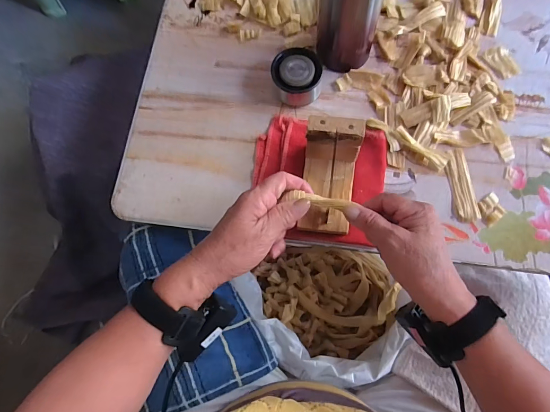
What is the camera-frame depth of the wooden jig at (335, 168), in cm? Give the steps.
Opposite edges: (338, 117), (323, 234)
Actual size across the view ≈ 13.4 cm
Size in the image = √((338 − 323)² + (234 − 117)²) = 118 px
Focal length ≈ 330 px
Depth = focal length × actual size ÷ size in the image = 330 × 13.4 ÷ 118 = 37.5 cm
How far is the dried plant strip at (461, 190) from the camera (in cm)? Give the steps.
Opposite edges: (452, 149), (471, 223)
Actual size across the view ≈ 9.6 cm
Size in the image = √((471 − 452)² + (223 − 149)²) = 76 px
Depth = focal length × actual size ÷ size in the image = 330 × 9.6 ÷ 76 = 41.7 cm
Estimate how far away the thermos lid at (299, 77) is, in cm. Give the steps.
Opposite edges: (296, 47), (296, 107)
Actual size across the view ≈ 7.8 cm
Size in the image = 107 − 47 = 60 px
Depth = focal length × actual size ÷ size in the image = 330 × 7.8 ÷ 60 = 42.9 cm
